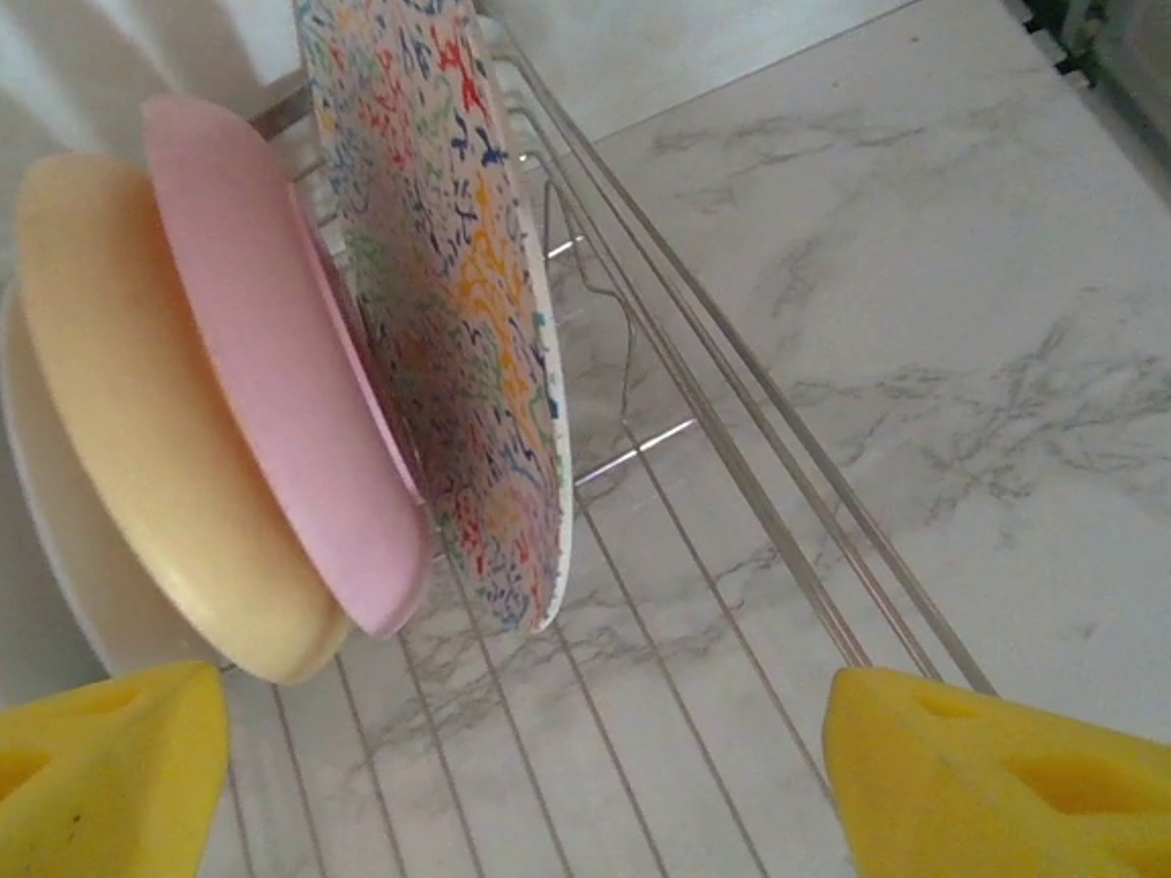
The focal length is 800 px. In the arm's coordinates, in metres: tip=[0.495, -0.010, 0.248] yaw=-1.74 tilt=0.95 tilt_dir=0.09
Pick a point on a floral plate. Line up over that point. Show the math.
Floral plate: at (450, 267)
Where the gripper would land: (745, 777)
Error right in the picture: about -0.054 m
Error up in the picture: about 0.131 m
Picture right, in the arm's axes = (cos(yaw), sin(yaw)) = (cos(-1.74), sin(-1.74)) = (-0.168, -0.986)
Picture up, in the arm's axes = (-sin(yaw), cos(yaw)) = (0.986, -0.168)
Move = error right * picture right + error up * picture up = -0.054 * (-0.168, -0.986) + 0.131 * (0.986, -0.168) = (0.138, 0.031) m
Goal = tip + move = (0.495, -0.010) + (0.138, 0.031) = (0.633, 0.021) m
Distance to move = sqrt(0.138^2 + 0.031^2) = 0.141 m
Lined up to begin with (within 0.02 m)? 0.141 >= 0.02, so no
